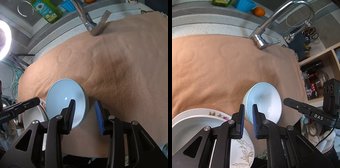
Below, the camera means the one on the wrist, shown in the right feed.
If you measured straight from the peach cloth @ 211,64 to the faucet @ 263,42 with a ruler, what would you get? Measure in centimetres. Use a full sentence. -> The straight-line distance between the peach cloth @ 211,64 and the faucet @ 263,42 is 20.9 cm.
If you measured straight from the light blue bowl @ 263,102 to the floral plate @ 242,152 with a ruler, what would you get? Measure in centimetres. Use a full sentence. -> The straight-line distance between the light blue bowl @ 263,102 and the floral plate @ 242,152 is 14.0 cm.
If you measured straight from the white plate @ 189,130 to the spot at 254,74 with a ruler, what would you get? Measure in centimetres. Use a full sentence. -> The straight-line distance between the white plate @ 189,130 and the spot at 254,74 is 23.5 cm.
If you measured straight from the spot at 223,50 to the spot at 286,23 with a ruler, what would you get? Measure in centimetres. Use a full sentence. -> The straight-line distance between the spot at 223,50 and the spot at 286,23 is 58.1 cm.
If you measured straight from the spot at 188,102 to the spot at 307,116 with a ruler, what would you get? Measure in centimetres. Use a full sentence. -> The straight-line distance between the spot at 188,102 and the spot at 307,116 is 24.5 cm.
If you measured straight from the spot at 210,131 to the spot at 191,96 with a ruler, what would you get? Measure in centimetres. Use a full sentence. -> The straight-line distance between the spot at 210,131 and the spot at 191,96 is 12.1 cm.
